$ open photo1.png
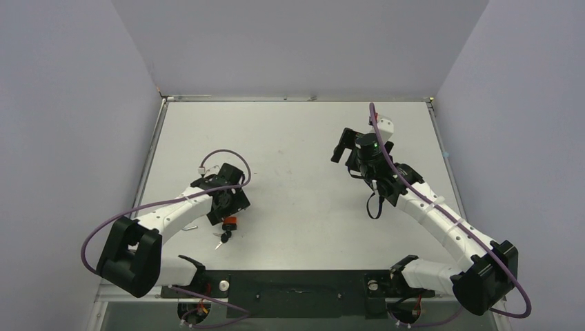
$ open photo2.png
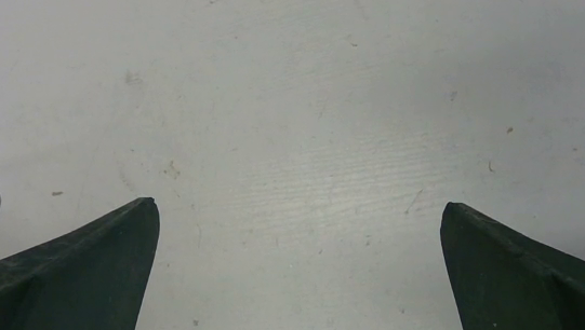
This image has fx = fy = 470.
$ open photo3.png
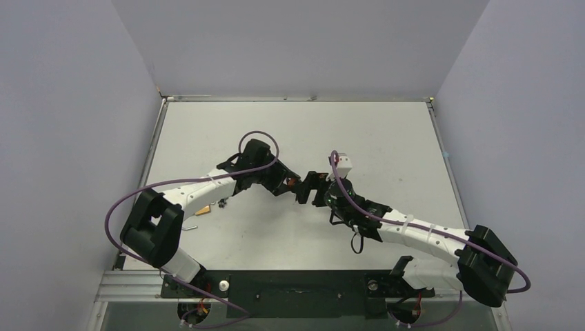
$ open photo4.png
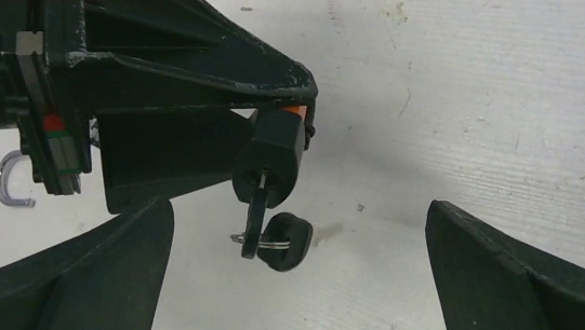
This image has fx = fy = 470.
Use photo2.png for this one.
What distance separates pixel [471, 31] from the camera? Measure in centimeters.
33.7 centimeters

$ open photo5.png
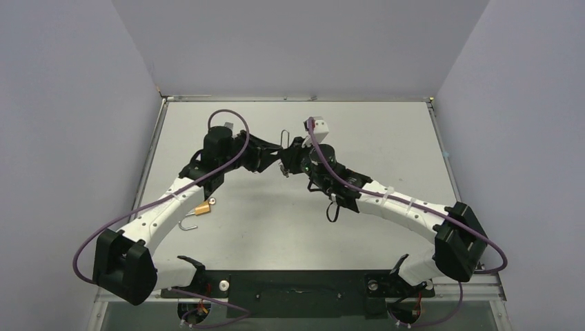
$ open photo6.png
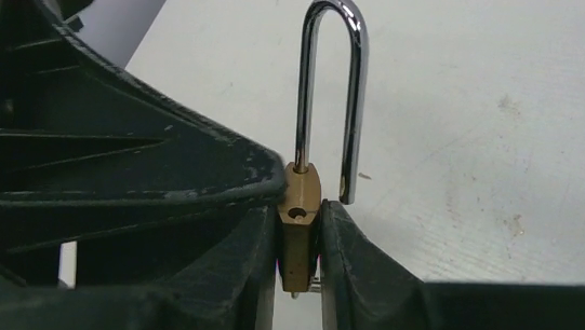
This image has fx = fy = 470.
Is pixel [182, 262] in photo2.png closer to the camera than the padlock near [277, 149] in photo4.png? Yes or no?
no

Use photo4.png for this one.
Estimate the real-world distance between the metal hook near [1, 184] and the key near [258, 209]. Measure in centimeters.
42.1 centimeters

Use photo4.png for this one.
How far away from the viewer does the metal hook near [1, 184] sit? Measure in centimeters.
47.7 centimeters

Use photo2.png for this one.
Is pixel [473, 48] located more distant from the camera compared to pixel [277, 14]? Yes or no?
no

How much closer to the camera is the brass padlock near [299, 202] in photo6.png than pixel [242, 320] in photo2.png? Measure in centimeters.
23.8 centimeters

